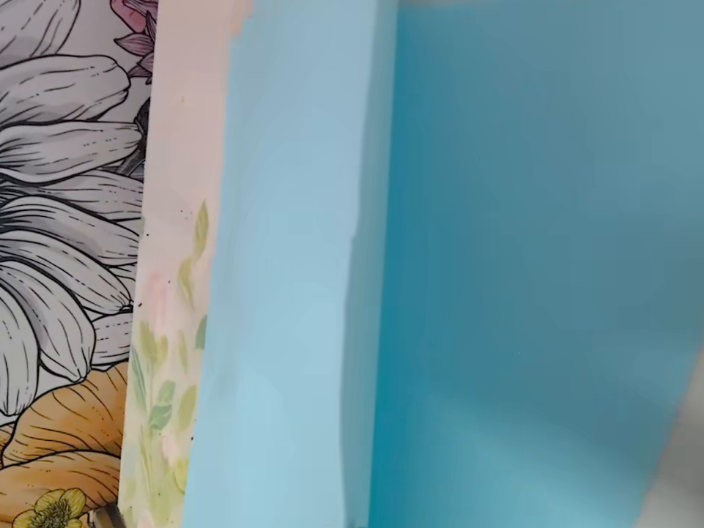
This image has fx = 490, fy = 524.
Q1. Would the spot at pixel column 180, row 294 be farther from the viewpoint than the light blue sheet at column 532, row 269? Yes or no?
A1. yes

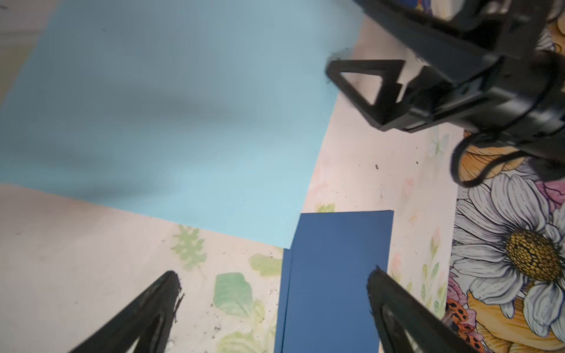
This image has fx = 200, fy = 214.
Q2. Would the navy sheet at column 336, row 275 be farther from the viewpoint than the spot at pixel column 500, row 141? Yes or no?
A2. yes

